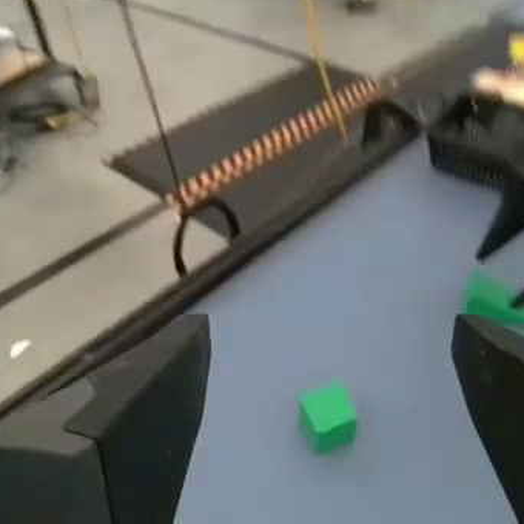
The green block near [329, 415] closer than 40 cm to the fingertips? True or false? true
